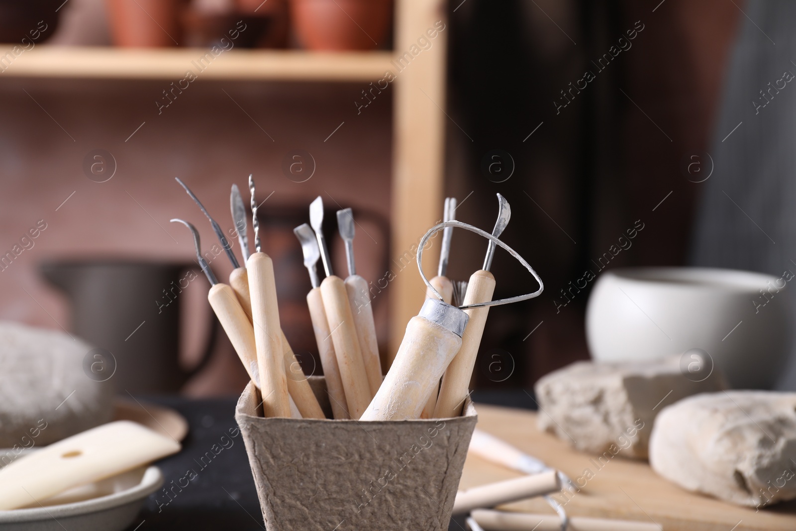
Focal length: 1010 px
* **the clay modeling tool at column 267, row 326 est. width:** 11 mm
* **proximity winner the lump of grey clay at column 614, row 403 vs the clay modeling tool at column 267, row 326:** The clay modeling tool
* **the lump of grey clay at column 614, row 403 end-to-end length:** 127 mm
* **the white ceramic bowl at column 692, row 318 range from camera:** 738 mm
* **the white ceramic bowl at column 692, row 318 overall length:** 149 mm
